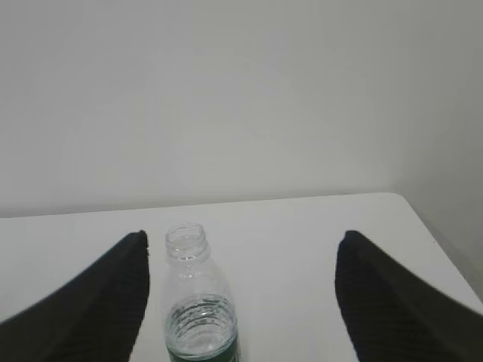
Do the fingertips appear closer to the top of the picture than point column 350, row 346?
yes

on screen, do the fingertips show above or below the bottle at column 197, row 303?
above

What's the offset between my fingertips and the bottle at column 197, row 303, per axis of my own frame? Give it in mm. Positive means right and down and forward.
-30, +134, +111

